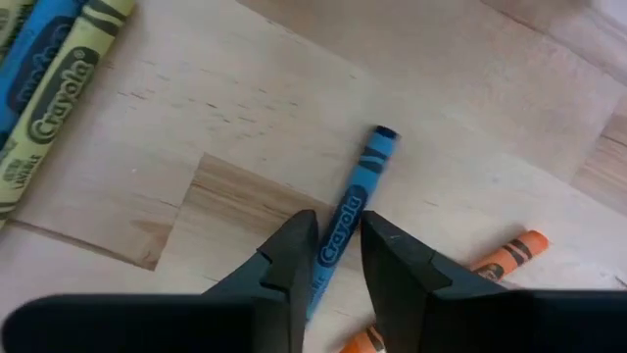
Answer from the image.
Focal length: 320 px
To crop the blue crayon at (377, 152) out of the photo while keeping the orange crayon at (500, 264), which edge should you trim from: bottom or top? top
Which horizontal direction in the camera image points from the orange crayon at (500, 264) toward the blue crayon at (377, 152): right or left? left
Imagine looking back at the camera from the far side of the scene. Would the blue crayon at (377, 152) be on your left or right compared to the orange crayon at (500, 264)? right
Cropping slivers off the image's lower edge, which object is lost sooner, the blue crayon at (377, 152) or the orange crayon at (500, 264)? the orange crayon
